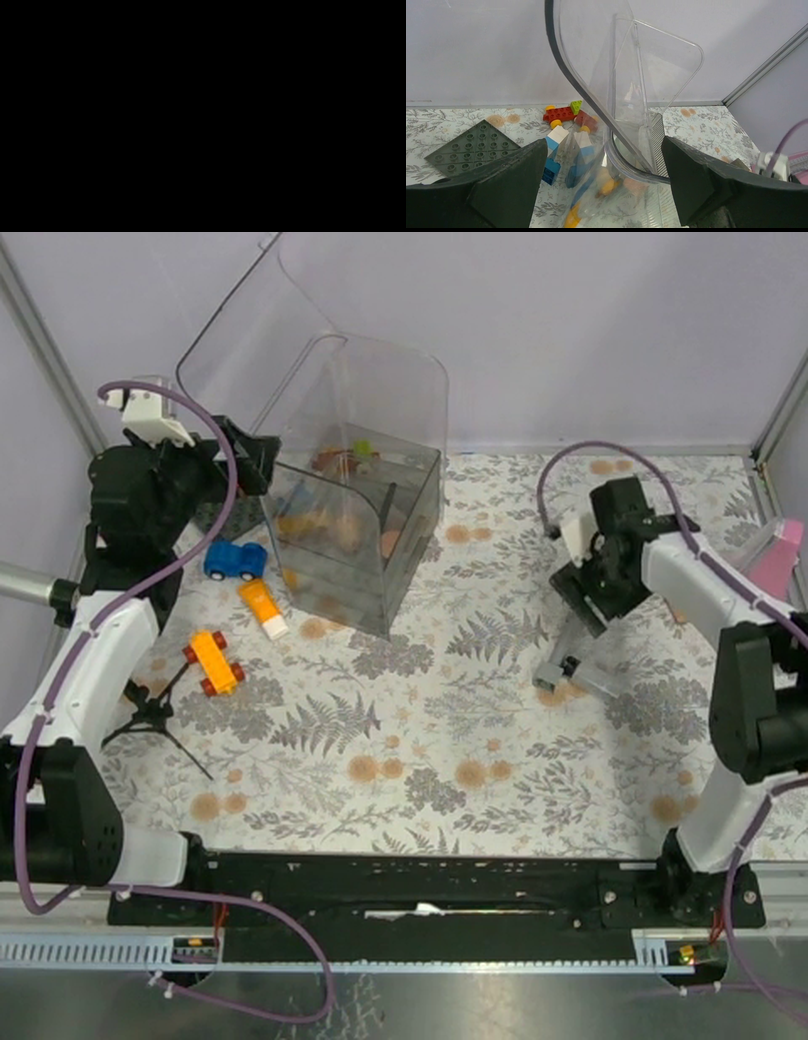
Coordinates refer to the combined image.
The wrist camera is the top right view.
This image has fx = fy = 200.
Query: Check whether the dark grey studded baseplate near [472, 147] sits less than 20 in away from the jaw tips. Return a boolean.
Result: true
